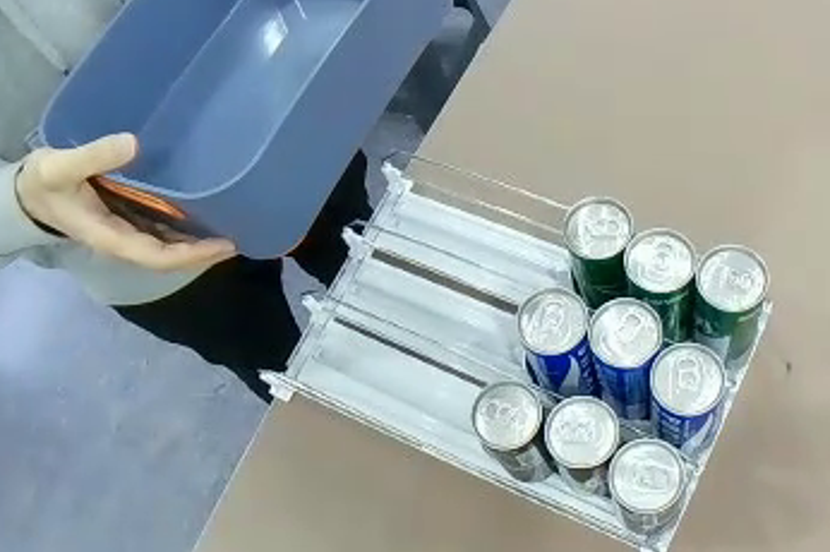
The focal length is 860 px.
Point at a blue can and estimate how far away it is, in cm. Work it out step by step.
Position in the image: (555, 318)
Endpoints: (524, 348), (585, 339)
Span in the image = √((585 - 524)² + (348 - 339)²) = 62 px
True span ≈ 4.3 cm
Depth = focal length × true span / span in the image = 860 × 4.3 / 62 = 59.6 cm
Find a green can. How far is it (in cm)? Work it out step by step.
Position in the image: (730, 277)
Endpoints: (694, 301), (761, 307)
Span in the image = √((761 - 694)² + (307 - 301)²) = 67 px
True span ≈ 4.7 cm
Depth = focal length × true span / span in the image = 860 × 4.7 / 67 = 60.3 cm
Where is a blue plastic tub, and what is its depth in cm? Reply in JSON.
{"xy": [250, 66], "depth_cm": 62.6}
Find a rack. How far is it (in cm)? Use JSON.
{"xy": [411, 334], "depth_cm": 76.7}
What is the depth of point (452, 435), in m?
0.732
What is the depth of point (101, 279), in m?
0.798
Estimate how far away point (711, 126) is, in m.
0.787
